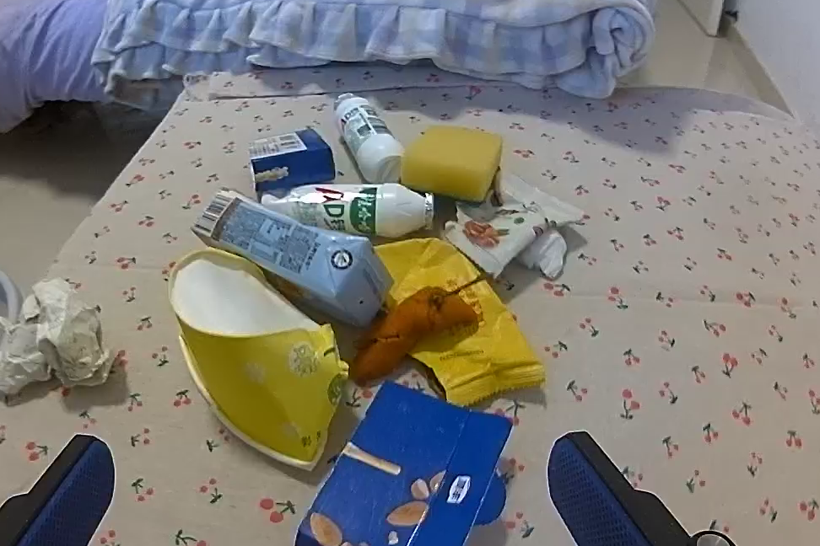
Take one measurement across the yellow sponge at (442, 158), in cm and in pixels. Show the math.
Real size ≈ 6.7 cm
Edge pixels: (404, 149), (497, 172)
Apparent size = √((497 − 404)² + (172 − 149)²) = 96 px
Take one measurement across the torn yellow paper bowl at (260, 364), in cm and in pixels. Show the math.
Real size ≈ 10.2 cm
Edge pixels: (168, 286), (332, 422)
Apparent size = √((332 − 168)² + (422 − 286)²) = 213 px
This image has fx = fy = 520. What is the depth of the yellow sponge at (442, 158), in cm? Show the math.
Distance = focal length × real size ÷ apparent size = 520 × 6.7 ÷ 96 = 36.3 cm
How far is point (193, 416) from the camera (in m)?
0.273
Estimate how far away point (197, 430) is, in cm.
26.8
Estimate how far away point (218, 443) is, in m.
0.261
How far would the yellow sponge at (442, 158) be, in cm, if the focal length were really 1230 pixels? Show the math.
Distance = focal length × real size ÷ apparent size = 1230 × 6.7 ÷ 96 = 85.8 cm
